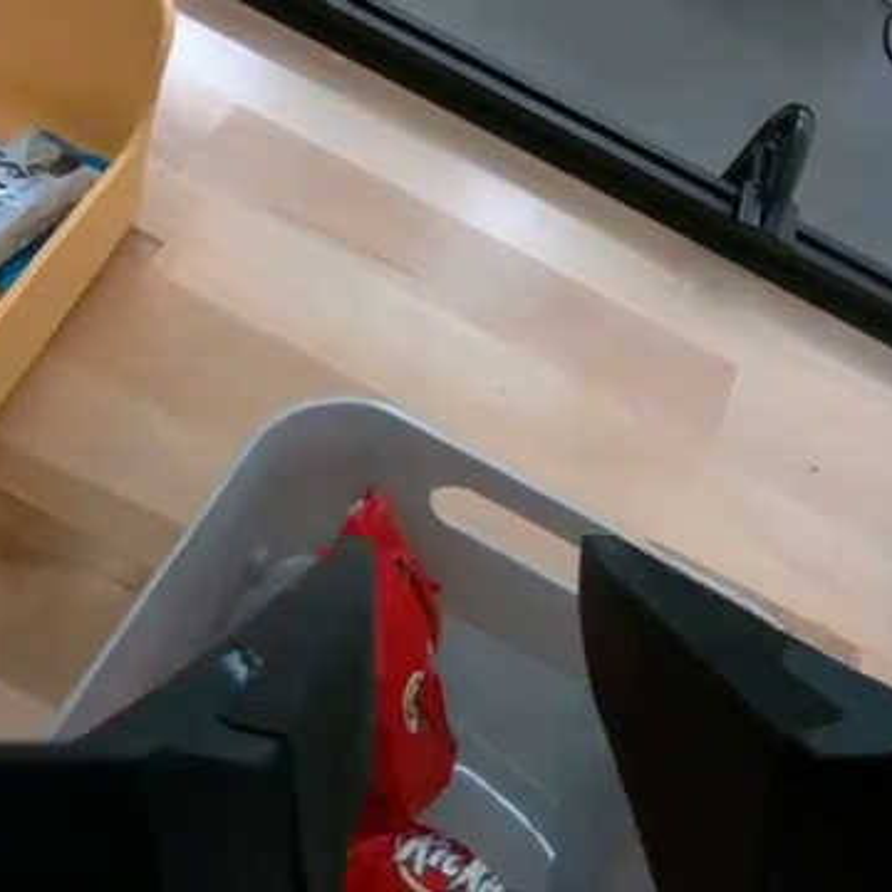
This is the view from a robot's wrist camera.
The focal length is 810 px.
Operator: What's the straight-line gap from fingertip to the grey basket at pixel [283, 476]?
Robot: 0.086 meters
